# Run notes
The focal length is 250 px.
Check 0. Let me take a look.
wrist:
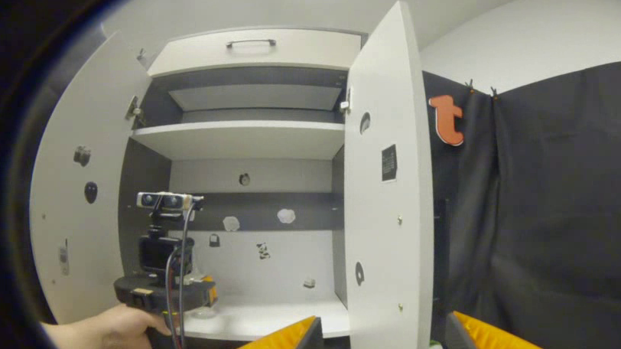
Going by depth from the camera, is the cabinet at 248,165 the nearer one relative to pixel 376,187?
No
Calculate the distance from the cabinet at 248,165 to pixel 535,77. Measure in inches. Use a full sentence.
The distance from the cabinet at 248,165 to pixel 535,77 is 58.1 inches.
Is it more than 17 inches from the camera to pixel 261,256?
Yes
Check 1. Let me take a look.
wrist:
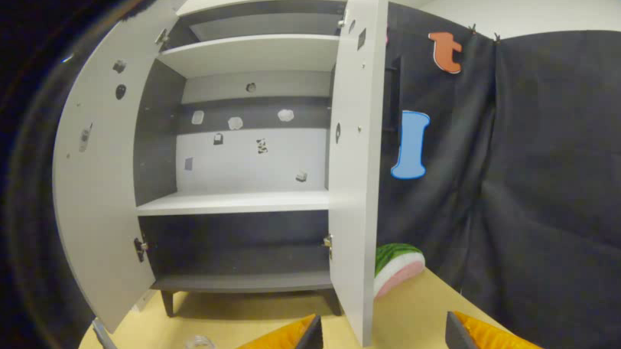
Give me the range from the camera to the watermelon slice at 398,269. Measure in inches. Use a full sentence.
The distance from the camera to the watermelon slice at 398,269 is 26.3 inches.
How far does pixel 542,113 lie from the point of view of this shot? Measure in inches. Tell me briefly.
Measured from the camera, pixel 542,113 is 26.1 inches away.
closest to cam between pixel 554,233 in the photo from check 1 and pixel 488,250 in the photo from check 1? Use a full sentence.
Of pixel 554,233 in the photo from check 1 and pixel 488,250 in the photo from check 1, nearest the camera position is pixel 554,233 in the photo from check 1.
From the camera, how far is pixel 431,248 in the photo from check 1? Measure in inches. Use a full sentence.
The photo places pixel 431,248 in the photo from check 1 at a depth of 38.2 inches.
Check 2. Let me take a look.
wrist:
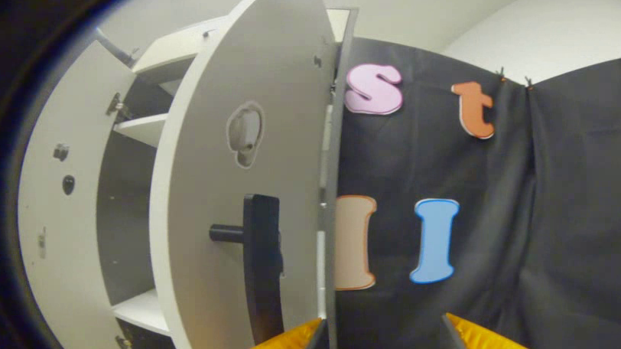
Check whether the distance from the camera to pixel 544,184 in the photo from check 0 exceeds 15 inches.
Yes
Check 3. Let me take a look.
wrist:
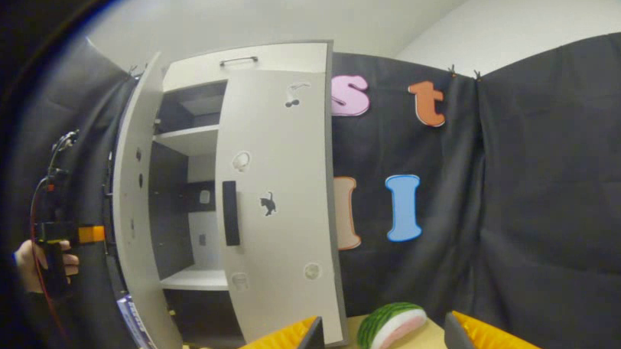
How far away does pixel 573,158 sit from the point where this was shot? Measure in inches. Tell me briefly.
The distance from the camera to pixel 573,158 is 20.3 inches.
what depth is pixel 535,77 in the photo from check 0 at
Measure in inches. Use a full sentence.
Relative to the camera, pixel 535,77 in the photo from check 0 sits at a depth of 31.9 inches.
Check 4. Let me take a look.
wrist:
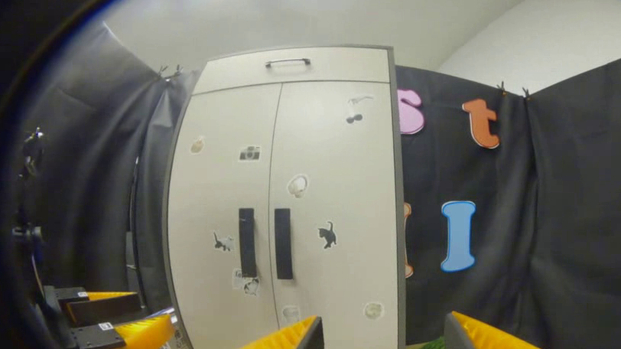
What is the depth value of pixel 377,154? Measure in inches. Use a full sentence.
The estimated depth of pixel 377,154 from the camera is 19.9 inches.
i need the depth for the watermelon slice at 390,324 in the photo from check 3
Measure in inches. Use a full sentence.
The distance from the camera to the watermelon slice at 390,324 in the photo from check 3 is 23.8 inches.
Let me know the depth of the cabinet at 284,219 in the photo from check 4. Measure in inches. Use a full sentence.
The estimated depth of the cabinet at 284,219 in the photo from check 4 from the camera is 18.8 inches.
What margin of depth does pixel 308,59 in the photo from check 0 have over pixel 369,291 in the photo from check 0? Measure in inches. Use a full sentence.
Taking pixel 369,291 in the photo from check 0 as the reference, pixel 308,59 in the photo from check 0 is farther away by 8.2 inches.
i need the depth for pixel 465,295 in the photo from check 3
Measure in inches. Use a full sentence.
Pixel 465,295 in the photo from check 3 lies at roughly 35.2 inches from the camera.
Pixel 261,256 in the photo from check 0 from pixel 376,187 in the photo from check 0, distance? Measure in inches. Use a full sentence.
The actual distance between pixel 261,256 in the photo from check 0 and pixel 376,187 in the photo from check 0 is close to 18.1 inches.
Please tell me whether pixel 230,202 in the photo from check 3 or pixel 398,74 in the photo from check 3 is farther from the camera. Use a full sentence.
Of pixel 230,202 in the photo from check 3 and pixel 398,74 in the photo from check 3, the one farther from the camera is pixel 398,74 in the photo from check 3.
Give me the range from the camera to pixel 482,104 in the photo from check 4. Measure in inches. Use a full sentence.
Seen from the camera, pixel 482,104 in the photo from check 4 lies at a depth of 36.1 inches.
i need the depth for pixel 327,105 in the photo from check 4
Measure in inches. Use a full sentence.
Pixel 327,105 in the photo from check 4 sits 21.5 inches from the camera.
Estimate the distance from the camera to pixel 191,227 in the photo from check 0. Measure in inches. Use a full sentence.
Along the camera's viewing axis, pixel 191,227 in the photo from check 0 is 24.3 inches out.
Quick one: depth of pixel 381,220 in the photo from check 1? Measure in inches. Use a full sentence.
Along the camera's viewing axis, pixel 381,220 in the photo from check 1 is 36.8 inches out.
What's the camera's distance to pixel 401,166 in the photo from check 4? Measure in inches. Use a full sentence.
Pixel 401,166 in the photo from check 4 lies at roughly 19.5 inches from the camera.
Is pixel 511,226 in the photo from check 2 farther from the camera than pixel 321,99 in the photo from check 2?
Yes
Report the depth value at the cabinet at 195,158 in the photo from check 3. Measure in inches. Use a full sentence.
The cabinet at 195,158 in the photo from check 3 lies at roughly 33.1 inches from the camera.
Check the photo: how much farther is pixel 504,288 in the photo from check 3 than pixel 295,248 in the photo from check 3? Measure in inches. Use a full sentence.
How much farther pixel 504,288 in the photo from check 3 is than pixel 295,248 in the photo from check 3 from the camera: 6.5 inches.
